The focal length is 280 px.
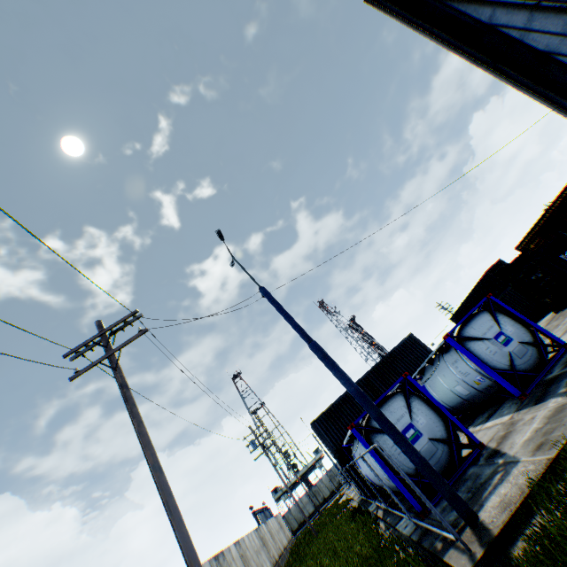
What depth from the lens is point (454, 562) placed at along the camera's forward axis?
521cm

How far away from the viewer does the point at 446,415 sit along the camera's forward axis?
31.7 ft

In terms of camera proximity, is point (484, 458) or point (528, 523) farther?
point (484, 458)

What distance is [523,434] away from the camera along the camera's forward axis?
7309 millimetres

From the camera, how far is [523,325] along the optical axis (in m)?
11.1

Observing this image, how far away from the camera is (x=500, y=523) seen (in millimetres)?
5070

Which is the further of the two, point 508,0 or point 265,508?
point 265,508

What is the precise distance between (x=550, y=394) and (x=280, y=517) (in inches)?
1525

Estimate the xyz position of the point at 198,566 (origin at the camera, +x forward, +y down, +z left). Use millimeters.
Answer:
(5398, 5390, 1611)

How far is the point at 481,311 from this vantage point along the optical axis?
1172 cm

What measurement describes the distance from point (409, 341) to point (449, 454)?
17.8 m

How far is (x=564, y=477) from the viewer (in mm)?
4625

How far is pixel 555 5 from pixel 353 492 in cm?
3281

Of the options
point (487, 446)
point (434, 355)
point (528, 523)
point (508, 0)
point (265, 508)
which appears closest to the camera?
point (528, 523)

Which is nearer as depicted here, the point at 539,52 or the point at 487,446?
the point at 539,52

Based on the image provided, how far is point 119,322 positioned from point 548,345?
15.0 meters

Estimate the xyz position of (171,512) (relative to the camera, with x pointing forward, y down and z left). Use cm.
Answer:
(591, 477, 233)

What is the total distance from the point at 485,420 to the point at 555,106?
424 inches

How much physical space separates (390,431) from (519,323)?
8.26 metres

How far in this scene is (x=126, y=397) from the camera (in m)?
7.42

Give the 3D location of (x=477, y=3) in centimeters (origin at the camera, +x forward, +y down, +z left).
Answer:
(760, -751, -519)

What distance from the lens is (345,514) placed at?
62.8 ft

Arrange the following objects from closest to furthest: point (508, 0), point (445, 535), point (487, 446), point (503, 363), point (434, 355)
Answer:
1. point (445, 535)
2. point (508, 0)
3. point (487, 446)
4. point (503, 363)
5. point (434, 355)
